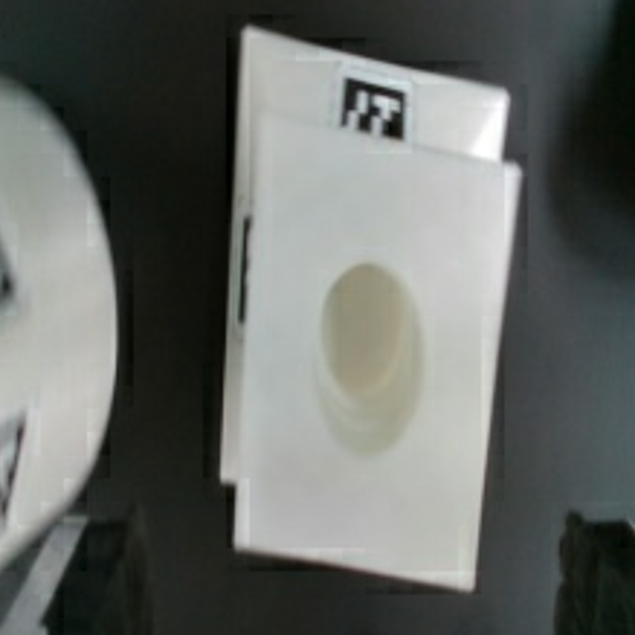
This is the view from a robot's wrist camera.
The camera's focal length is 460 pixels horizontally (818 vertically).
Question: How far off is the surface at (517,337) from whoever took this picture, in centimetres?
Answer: roughly 16.5 centimetres

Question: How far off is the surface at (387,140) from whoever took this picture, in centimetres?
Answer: roughly 9.7 centimetres

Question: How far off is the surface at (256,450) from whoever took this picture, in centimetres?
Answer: roughly 10.5 centimetres

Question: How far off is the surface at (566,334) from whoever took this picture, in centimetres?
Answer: roughly 16.4 centimetres

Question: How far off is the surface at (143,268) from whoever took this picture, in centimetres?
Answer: roughly 16.7 centimetres

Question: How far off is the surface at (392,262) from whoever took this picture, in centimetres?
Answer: roughly 10.0 centimetres

